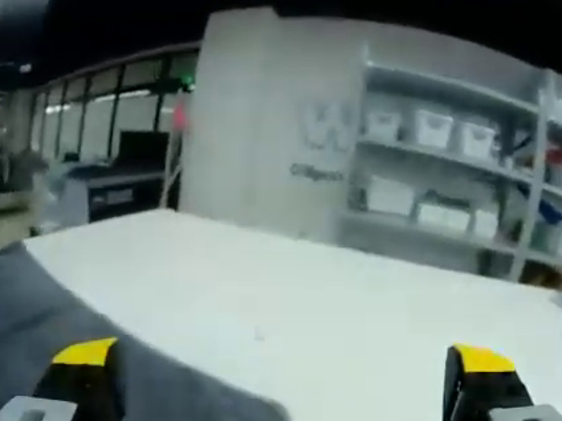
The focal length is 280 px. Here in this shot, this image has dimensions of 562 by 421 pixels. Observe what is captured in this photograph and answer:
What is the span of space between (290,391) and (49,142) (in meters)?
6.10

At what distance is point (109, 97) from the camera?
142.25 inches

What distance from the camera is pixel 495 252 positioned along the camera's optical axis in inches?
81.12

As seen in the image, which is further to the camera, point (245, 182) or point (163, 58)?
point (163, 58)

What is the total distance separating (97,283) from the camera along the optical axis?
1.445 ft

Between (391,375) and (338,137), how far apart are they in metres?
2.36

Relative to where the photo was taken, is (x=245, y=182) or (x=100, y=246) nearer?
(x=100, y=246)

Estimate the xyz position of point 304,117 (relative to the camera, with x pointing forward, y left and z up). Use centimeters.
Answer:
(252.5, -21.7, 87.1)

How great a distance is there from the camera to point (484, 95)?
1.53 m

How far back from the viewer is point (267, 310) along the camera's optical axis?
0.48 meters

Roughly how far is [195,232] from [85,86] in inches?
189.26

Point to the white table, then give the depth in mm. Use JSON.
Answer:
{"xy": [367, 328], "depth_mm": 449}

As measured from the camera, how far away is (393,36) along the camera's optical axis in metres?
2.18

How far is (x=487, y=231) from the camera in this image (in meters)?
1.84

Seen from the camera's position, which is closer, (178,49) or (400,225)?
(400,225)

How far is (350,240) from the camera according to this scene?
2.47 meters

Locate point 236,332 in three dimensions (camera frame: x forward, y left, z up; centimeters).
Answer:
(39.7, 6.7, -18.6)

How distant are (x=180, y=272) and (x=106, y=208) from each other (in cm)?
193.4
